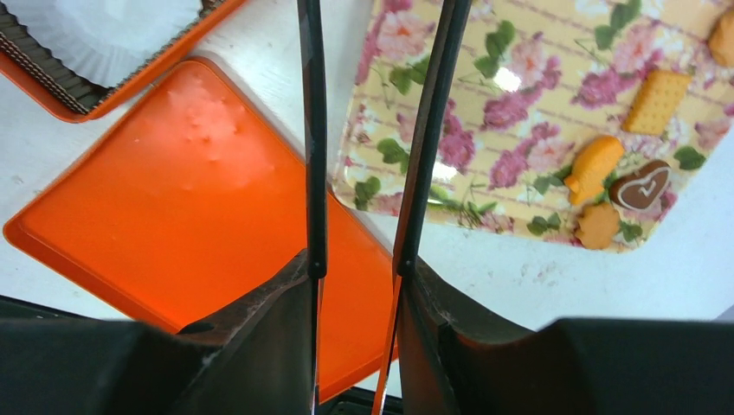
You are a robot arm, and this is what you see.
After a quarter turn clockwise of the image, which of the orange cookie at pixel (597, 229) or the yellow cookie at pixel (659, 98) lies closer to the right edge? The yellow cookie.
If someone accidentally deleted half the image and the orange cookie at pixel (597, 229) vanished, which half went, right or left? Right.
